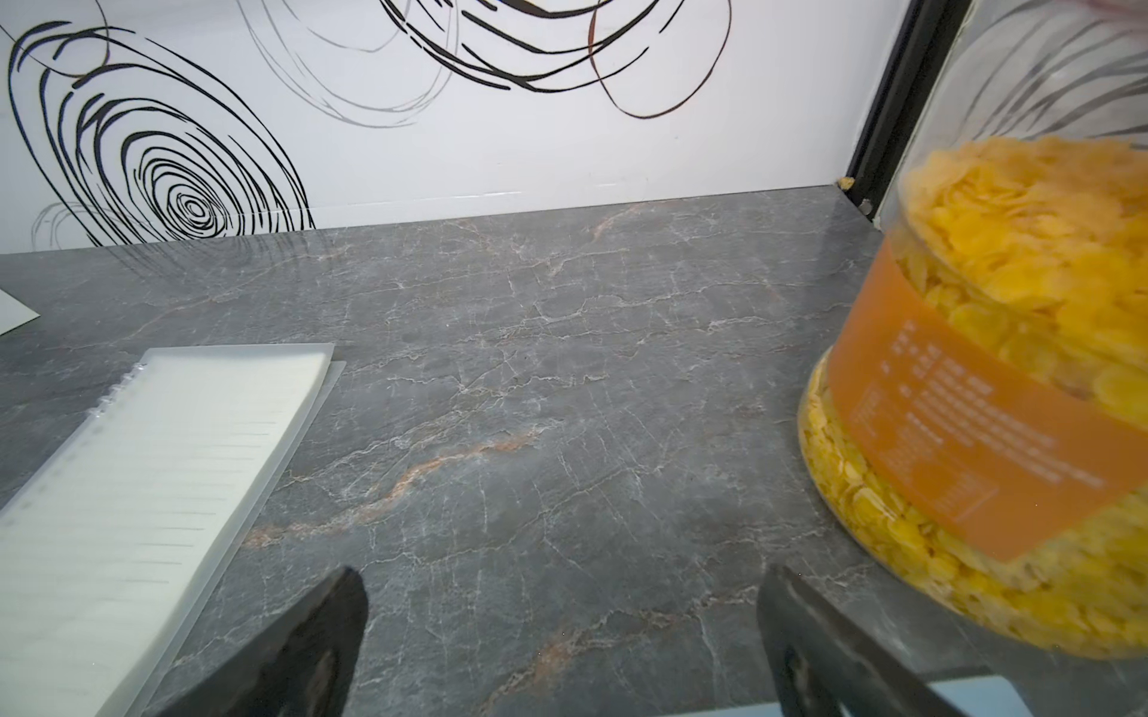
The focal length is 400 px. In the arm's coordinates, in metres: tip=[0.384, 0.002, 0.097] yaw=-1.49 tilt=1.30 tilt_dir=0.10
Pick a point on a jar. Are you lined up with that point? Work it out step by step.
Jar: pixel (994, 404)
Spot straight below the gripper: (579, 679)
Offset right in the image ≈ 0.116 m
Offset up in the image ≈ 0.036 m
Image right, in the arm's axes = (cos(yaw), sin(yaw)) = (cos(-1.49), sin(-1.49)) = (0.081, -0.997)
Image up, in the arm's axes = (-sin(yaw), cos(yaw)) = (0.997, 0.081)
Move = offset right · image right + offset up · image up = 0.116 · (0.081, -0.997) + 0.036 · (0.997, 0.081) = (0.045, -0.113) m
Goal = tip + move = (0.384, 0.002) + (0.045, -0.113) = (0.429, -0.111) m
Length of the move = √(0.045² + (-0.113)²) = 0.122 m
Lined up (within 0.02 m)? 0.122 ≥ 0.02, so no
